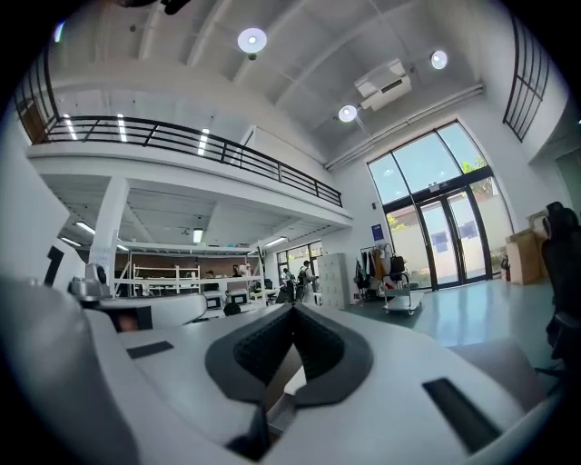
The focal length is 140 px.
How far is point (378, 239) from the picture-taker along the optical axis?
144.27 inches

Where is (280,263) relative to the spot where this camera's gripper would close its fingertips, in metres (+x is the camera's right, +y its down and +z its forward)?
(-0.663, 1.541, 7.043)

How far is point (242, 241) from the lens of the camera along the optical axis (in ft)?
16.92

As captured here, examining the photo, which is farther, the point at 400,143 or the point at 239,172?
the point at 400,143

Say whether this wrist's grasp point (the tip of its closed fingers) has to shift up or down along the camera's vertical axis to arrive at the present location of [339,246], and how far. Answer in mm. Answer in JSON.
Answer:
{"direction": "down", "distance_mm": 389}

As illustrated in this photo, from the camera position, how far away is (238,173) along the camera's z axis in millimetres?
2020

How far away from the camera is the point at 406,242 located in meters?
3.27

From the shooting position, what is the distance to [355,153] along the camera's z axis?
4052mm

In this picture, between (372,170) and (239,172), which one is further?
(372,170)

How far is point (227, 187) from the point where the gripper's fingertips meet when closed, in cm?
222.1

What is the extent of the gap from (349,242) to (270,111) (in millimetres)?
4978

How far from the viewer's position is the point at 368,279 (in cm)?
351.7

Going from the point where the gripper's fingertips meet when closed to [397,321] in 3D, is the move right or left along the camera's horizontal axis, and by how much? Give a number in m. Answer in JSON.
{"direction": "right", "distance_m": 1.924}

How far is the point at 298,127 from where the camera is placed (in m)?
4.09

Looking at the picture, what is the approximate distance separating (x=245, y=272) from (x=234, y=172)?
65.32 inches

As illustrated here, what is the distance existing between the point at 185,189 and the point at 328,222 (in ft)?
10.66

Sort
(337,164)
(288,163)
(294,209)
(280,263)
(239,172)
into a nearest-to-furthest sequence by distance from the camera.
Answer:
(239,172), (294,209), (288,163), (337,164), (280,263)

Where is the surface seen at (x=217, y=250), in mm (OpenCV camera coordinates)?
(-1039, 222, 1718)

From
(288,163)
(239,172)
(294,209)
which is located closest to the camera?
(239,172)

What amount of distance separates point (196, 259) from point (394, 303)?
730.0cm

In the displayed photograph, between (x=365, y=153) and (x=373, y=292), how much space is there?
179.67 inches

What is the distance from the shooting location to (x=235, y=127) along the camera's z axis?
385.9 centimetres

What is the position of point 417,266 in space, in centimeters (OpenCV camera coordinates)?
(343.8, 90.9, 298.4)

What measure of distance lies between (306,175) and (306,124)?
2.25 metres

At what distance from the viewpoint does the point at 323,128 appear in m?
4.17

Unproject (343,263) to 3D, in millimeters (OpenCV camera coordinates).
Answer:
(1651, 988, 4309)

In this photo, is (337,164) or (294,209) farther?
(337,164)
